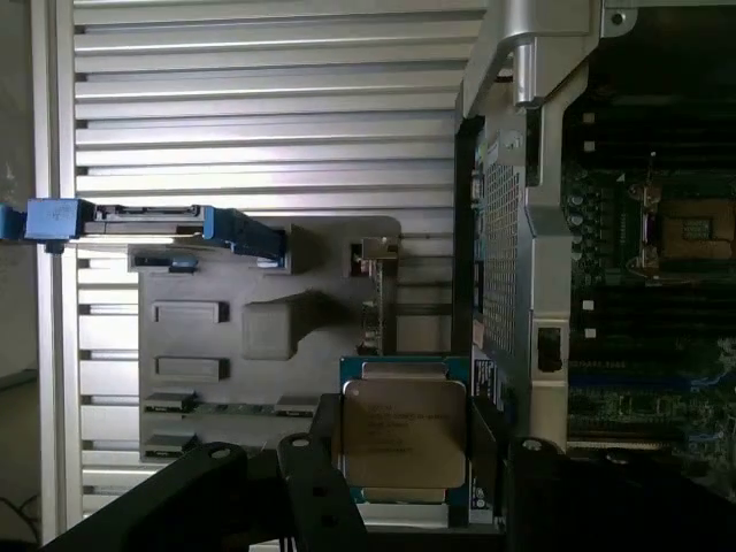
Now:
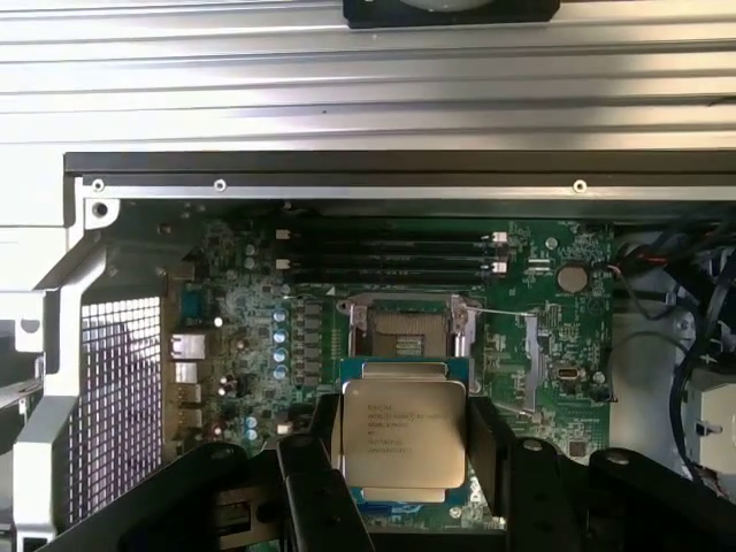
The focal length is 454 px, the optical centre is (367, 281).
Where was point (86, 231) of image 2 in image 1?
[601, 40]
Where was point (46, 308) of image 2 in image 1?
[528, 125]
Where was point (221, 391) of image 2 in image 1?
hidden
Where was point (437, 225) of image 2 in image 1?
[726, 114]
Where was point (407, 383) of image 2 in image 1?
moved
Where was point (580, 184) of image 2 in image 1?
out of view
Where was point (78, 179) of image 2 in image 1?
out of view
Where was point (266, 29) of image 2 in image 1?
out of view
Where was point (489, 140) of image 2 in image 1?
out of view
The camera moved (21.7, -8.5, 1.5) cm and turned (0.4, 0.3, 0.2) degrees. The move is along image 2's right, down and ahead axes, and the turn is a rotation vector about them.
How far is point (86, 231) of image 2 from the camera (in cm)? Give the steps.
Match in image 1: (601, 40)
Lens distortion: small
With the camera's turn undone = (601, 40) rotated by (-0.4, -0.3, -0.2) degrees = (596, 44)
Disparity in x = 596 - 86 = 510 px
Pixels from centre = 596 - 367 = 229 px
Depth = (focal length * move right - pixels from centre * move ahead) / disparity = (454 * 21.7 - 229 * 1.5) / 510 = (9851.8 - 343.5) / 510 = 9508.3 / 510 = 18.6 cm
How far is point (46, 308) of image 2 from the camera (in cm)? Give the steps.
Match in image 1: (528, 125)
Lens distortion: small
With the camera's turn undone = (528, 125) rotated by (-0.4, -0.3, -0.2) degrees = (524, 128)
Disparity in x = 524 - 46 = 478 px
Pixels from centre = 524 - 367 = 157 px
Depth = (focal length * move right - pixels from centre * move ahead) / disparity = (454 * 21.7 - 157 * 1.5) / 478 = (9851.8 - 235.5) / 478 = 9616.3 / 478 = 20.1 cm
